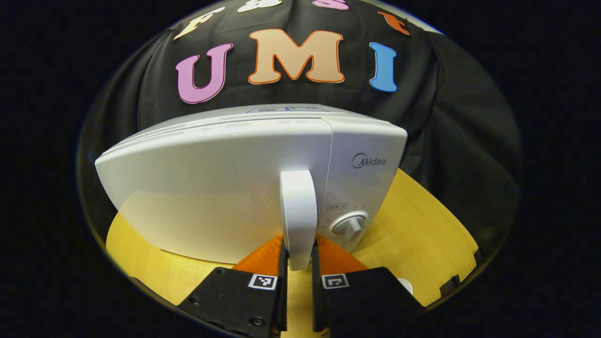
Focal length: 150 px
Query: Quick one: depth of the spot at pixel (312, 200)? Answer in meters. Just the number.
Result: 0.085
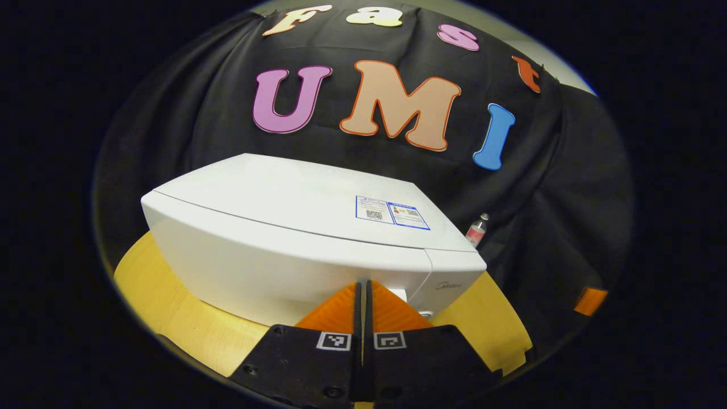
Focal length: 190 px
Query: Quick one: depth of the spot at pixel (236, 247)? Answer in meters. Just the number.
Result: 0.107
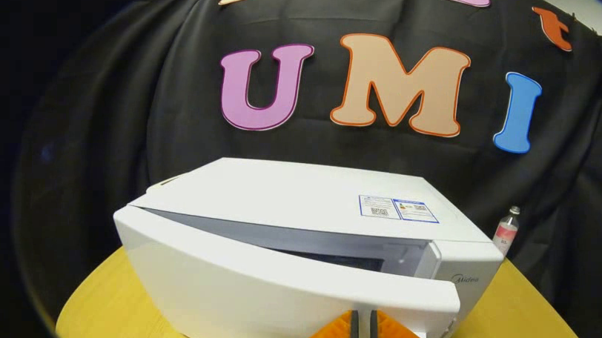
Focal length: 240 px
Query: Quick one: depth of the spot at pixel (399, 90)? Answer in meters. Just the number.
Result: 0.524
